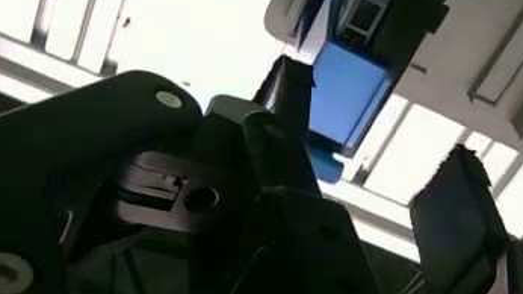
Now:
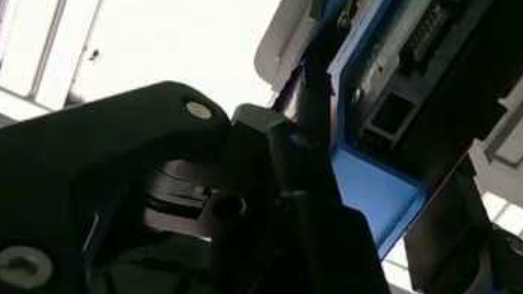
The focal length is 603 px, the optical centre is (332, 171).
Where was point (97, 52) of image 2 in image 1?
[129, 20]
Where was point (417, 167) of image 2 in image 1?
[386, 56]
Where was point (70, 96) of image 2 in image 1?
[106, 60]
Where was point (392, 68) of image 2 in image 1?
out of view
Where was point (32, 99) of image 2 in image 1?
[74, 63]
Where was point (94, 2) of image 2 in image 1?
out of view
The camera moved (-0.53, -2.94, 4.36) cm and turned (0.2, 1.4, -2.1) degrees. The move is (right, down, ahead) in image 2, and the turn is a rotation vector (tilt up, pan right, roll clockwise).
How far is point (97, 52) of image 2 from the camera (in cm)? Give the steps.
Match in image 1: (129, 20)
Lens distortion: small
Corrected for the turn = (129, 20) rotated by (-0.2, -1.4, 2.1) degrees = (118, 13)
Shift in y = 13 − 52 = -39 px
Pixels from centre = 13 − 171 = -158 px
Depth = (focal length × move down − pixels from centre × move ahead) / shift = (603 × (-2.94) − (-158) × 4.36) / (-39) = (-1772.82 − (-688.88)) / (-39) = -1083.94 / (-39) = 27.8 cm
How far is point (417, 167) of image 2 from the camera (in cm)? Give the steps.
Match in image 1: (386, 56)
Lens distortion: small
Corrected for the turn = (386, 56) rotated by (-0.2, -1.4, 2.1) degrees = (375, 60)
Shift in y = 60 − 167 = -107 px
Pixels from centre = 60 − 171 = -111 px
Depth = (focal length × move down − pixels from centre × move ahead) / shift = (603 × (-2.94) − (-111) × 4.36) / (-107) = (-1772.82 − (-483.96)) / (-107) = -1288.86 / (-107) = 12.0 cm
